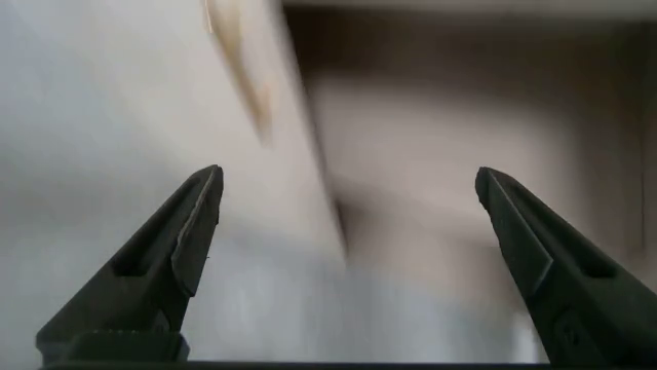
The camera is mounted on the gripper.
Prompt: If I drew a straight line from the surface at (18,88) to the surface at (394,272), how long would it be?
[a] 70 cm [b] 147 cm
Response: [a] 70 cm

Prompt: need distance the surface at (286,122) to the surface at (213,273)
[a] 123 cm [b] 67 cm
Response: [b] 67 cm

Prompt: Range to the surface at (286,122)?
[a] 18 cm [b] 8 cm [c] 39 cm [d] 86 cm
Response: [c] 39 cm

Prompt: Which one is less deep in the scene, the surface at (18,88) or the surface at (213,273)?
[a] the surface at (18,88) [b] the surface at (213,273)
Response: [a] the surface at (18,88)

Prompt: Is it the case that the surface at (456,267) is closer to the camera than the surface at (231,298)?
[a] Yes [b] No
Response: [a] Yes

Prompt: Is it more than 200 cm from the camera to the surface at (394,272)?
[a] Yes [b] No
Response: [b] No

